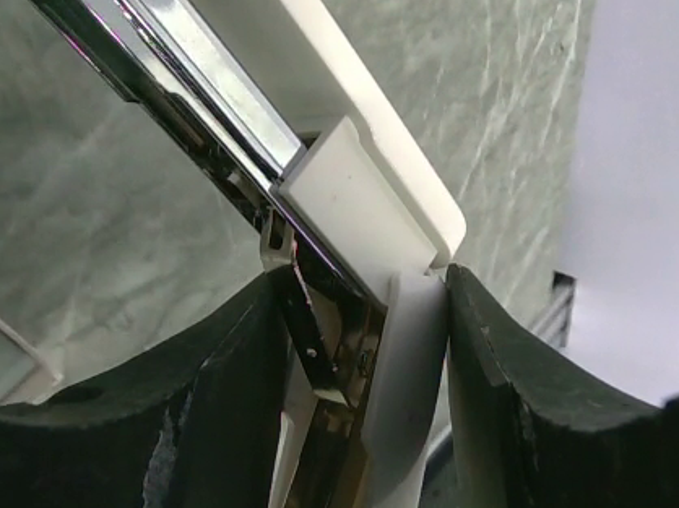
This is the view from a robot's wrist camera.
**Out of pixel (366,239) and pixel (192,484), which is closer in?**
pixel (192,484)

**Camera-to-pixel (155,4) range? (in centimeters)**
approximately 9.4 cm

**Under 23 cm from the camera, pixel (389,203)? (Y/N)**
Y

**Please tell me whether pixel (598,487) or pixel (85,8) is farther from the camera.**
pixel (85,8)

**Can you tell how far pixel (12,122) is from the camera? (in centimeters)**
approximately 14.1 cm

